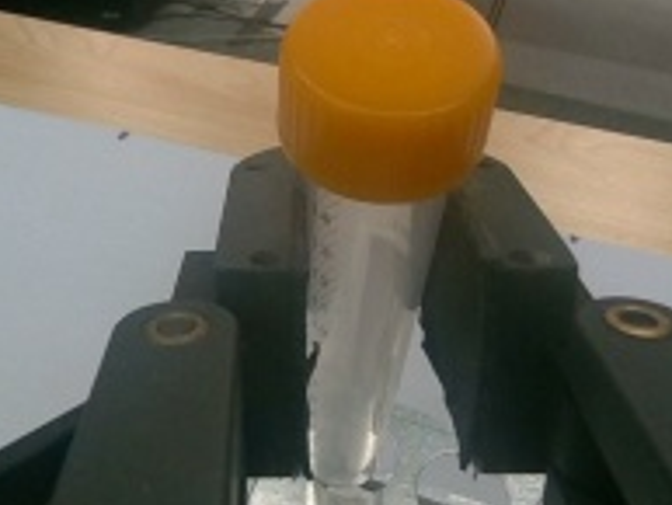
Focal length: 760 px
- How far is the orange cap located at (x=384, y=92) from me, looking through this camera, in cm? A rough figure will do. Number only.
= 6
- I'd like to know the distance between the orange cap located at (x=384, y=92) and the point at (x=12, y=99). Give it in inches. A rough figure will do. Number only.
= 15
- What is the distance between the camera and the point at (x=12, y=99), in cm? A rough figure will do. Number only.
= 39
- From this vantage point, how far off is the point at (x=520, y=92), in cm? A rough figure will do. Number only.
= 153
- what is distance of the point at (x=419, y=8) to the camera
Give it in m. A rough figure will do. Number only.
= 0.07
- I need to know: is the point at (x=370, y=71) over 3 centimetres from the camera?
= Yep
